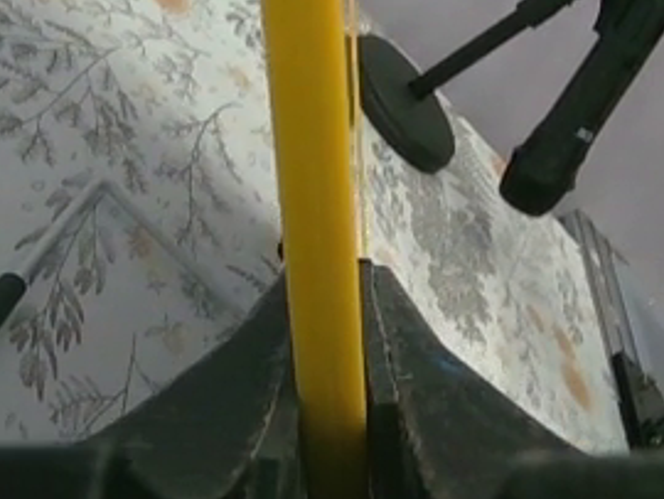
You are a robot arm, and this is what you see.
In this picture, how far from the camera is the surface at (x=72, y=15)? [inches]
The camera sees the surface at (x=72, y=15) at a depth of 17 inches.
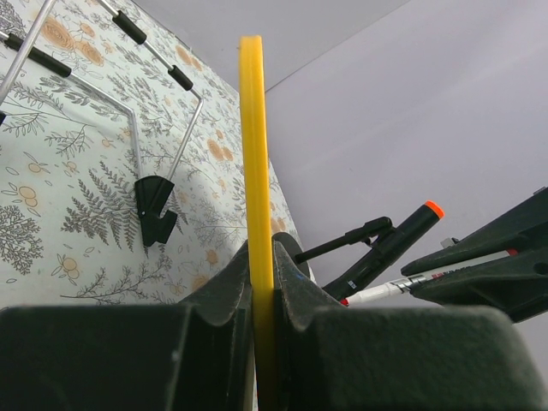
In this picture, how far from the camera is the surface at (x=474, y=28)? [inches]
The camera sees the surface at (x=474, y=28) at a depth of 26 inches.
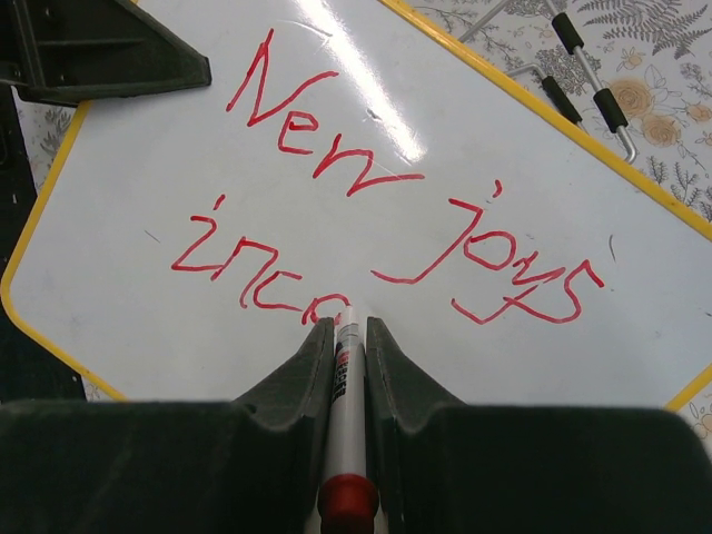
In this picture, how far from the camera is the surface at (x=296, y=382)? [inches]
The camera sees the surface at (x=296, y=382) at a depth of 4 inches.
